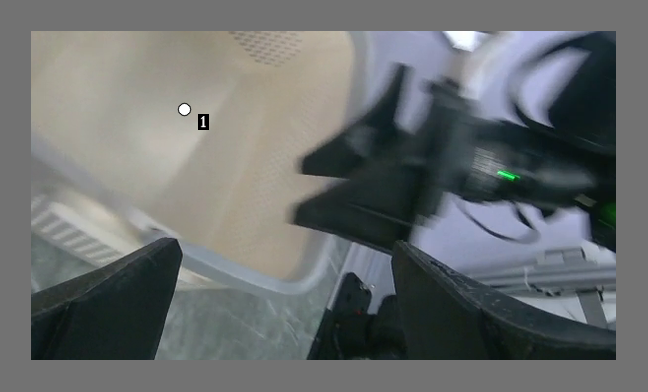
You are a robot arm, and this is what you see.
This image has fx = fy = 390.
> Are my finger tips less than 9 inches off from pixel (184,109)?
No.
